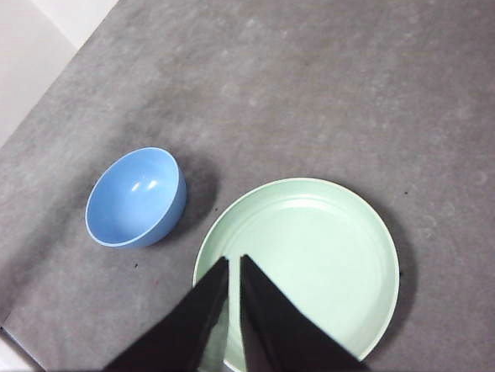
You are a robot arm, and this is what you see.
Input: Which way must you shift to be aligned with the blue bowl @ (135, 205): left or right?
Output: left
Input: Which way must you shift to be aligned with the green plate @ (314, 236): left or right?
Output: right
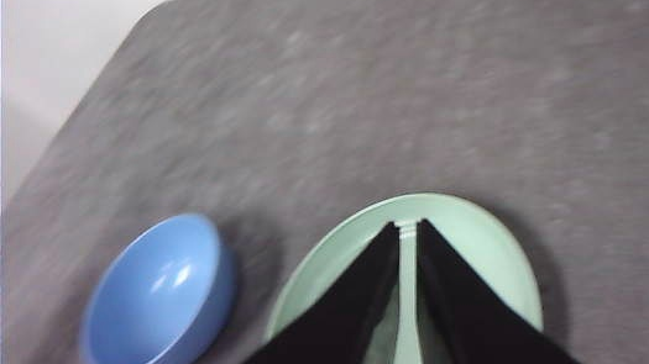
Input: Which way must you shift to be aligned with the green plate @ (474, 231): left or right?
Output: right
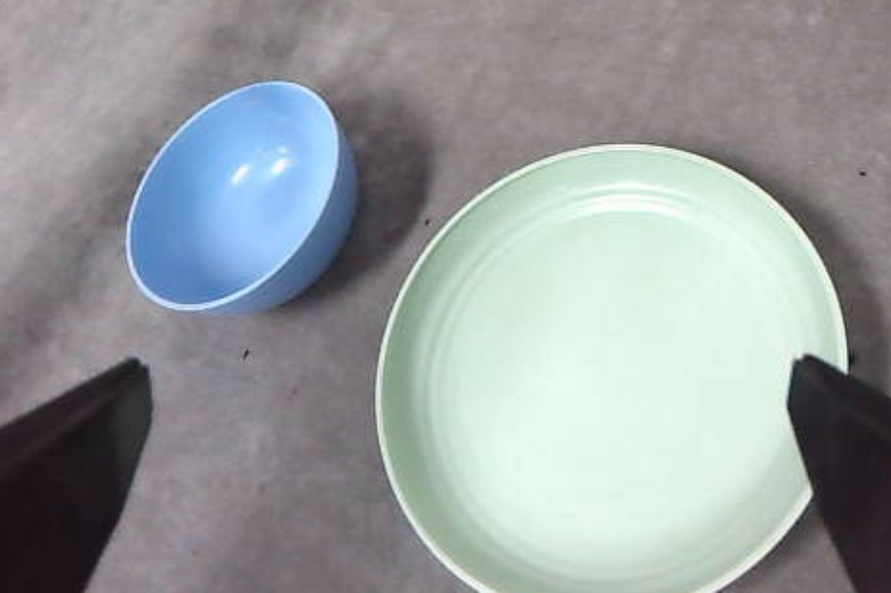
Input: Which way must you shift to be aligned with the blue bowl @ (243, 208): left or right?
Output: left
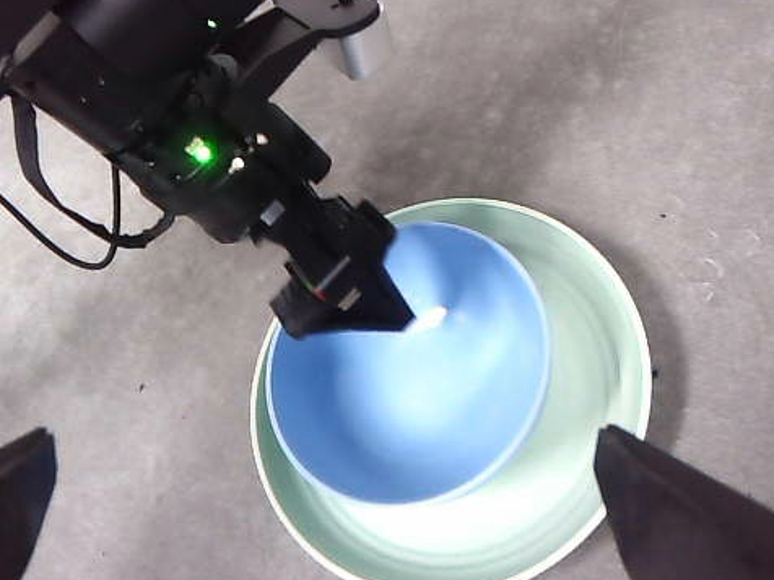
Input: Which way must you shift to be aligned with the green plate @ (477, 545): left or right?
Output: right
